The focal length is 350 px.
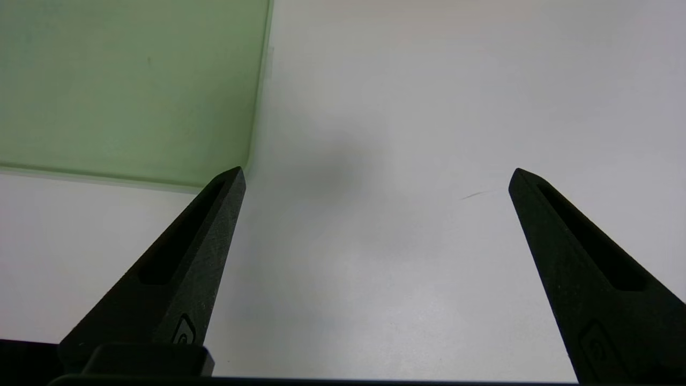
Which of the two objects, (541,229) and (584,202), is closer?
(541,229)

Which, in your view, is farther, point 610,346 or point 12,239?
point 12,239

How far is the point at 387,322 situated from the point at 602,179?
0.785 feet

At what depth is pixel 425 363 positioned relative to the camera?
0.302 meters

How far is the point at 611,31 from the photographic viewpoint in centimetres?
33.5

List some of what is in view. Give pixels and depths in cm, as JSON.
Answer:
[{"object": "large green tray", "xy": [122, 86], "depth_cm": 31.4}]

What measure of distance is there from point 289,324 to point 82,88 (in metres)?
0.283

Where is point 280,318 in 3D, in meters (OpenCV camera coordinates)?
(-0.057, 0.107, 0.302)

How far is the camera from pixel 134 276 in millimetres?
73

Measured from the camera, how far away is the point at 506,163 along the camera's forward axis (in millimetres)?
320

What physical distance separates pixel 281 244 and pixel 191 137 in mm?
126

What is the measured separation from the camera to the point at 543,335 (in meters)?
0.307

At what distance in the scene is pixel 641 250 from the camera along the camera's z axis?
316 millimetres

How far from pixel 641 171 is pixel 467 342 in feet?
0.750

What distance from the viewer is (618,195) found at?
12.59 inches

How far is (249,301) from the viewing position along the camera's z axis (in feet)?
0.993

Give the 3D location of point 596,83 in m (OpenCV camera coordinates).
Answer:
(0.239, -0.107, 0.329)

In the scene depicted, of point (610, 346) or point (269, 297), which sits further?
point (269, 297)
